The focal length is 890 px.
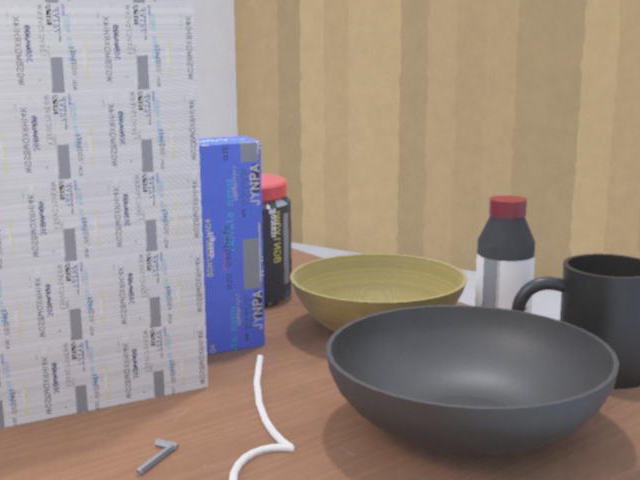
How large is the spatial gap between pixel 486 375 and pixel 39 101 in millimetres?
352

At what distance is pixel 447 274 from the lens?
2.543ft

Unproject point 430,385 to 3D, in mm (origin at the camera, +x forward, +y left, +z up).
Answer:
(623, -78, -102)

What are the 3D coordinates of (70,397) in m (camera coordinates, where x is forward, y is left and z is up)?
(0.590, 0.166, -0.105)

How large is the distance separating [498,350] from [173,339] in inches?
9.10

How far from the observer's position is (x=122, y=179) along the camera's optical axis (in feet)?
1.889

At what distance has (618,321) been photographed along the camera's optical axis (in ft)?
2.031

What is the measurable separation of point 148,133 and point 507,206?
0.295 meters

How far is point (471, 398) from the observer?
607mm

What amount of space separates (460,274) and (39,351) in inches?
13.88

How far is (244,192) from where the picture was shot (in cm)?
68.3

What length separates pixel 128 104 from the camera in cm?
56.7

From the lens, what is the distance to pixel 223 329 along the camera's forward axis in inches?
27.59

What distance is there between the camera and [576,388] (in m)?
0.580

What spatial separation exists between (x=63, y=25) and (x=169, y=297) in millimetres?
191

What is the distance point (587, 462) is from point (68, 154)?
368mm

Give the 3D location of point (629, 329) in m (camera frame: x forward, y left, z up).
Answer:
(0.621, -0.216, -0.063)

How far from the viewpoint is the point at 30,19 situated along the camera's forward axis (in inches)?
20.85
